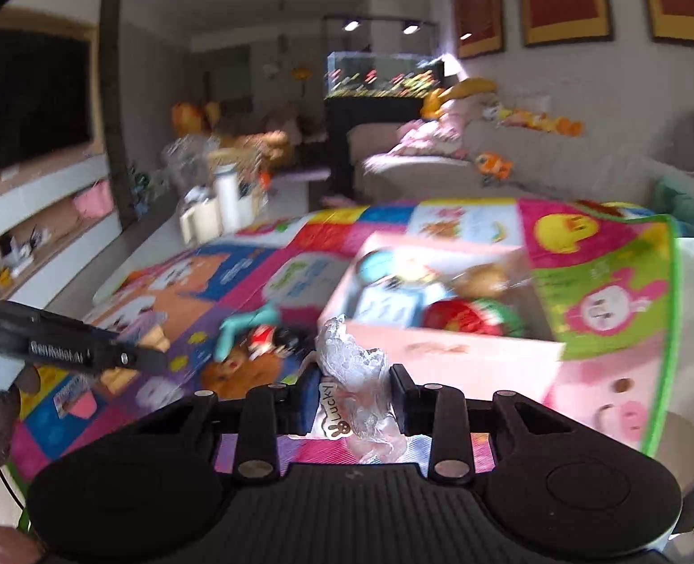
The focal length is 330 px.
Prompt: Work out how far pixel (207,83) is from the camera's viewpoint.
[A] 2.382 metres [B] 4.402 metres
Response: [B] 4.402 metres

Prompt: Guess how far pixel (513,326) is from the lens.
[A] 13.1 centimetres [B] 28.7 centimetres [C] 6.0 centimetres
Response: [B] 28.7 centimetres

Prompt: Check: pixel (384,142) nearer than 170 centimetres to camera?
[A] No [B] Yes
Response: [A] No

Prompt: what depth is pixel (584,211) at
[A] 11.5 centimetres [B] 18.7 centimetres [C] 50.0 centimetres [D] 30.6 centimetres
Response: [C] 50.0 centimetres

